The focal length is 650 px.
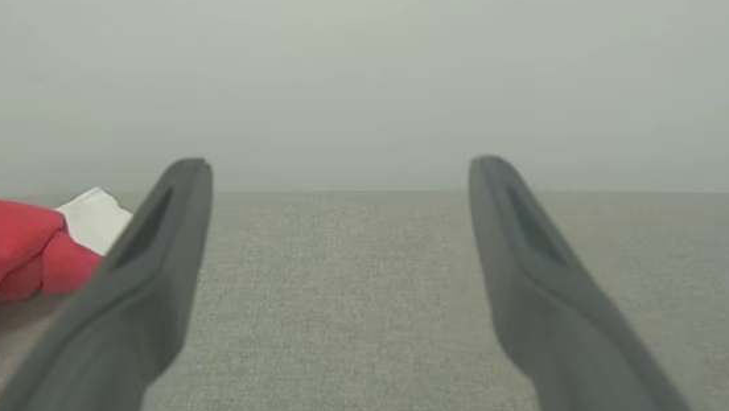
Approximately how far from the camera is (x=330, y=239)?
0.45 metres

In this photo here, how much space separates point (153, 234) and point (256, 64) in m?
0.57

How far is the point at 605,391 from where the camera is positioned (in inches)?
2.73

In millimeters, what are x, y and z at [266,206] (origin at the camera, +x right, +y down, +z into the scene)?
(-76, 0, 505)

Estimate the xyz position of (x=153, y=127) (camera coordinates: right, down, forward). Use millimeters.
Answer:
(-220, -82, 671)

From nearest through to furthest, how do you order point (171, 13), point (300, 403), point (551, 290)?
point (551, 290) < point (300, 403) < point (171, 13)

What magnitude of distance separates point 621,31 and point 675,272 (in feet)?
1.00

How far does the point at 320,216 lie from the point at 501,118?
26.6cm

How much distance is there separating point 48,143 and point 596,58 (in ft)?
1.88

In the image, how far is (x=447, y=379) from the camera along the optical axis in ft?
1.07

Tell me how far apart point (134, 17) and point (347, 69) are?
216mm

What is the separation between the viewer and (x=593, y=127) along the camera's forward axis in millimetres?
664

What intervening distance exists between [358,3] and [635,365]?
0.58 meters

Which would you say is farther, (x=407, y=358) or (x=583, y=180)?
(x=583, y=180)

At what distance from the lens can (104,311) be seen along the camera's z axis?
77 mm

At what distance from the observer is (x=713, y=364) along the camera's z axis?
332 mm

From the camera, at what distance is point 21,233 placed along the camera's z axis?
34.0 centimetres

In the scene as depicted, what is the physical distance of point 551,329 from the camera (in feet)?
0.26

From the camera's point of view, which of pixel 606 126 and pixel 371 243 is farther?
pixel 606 126

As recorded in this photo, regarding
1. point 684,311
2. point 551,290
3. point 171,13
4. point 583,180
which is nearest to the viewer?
point 551,290

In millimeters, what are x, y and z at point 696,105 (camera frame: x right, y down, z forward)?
(339, -102, 650)

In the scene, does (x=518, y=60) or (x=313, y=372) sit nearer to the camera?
(x=313, y=372)

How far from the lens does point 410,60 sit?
63.2cm
